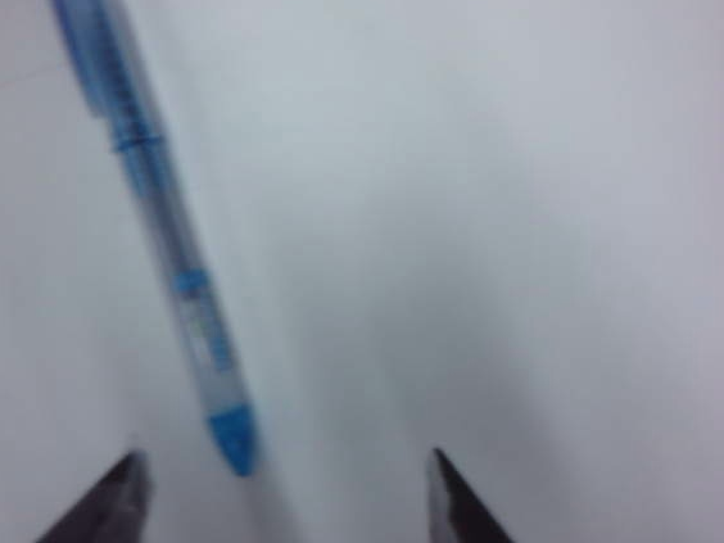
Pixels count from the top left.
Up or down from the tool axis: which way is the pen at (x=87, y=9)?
Up.
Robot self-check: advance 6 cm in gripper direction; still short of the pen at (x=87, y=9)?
Yes.
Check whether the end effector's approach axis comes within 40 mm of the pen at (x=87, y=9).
No.
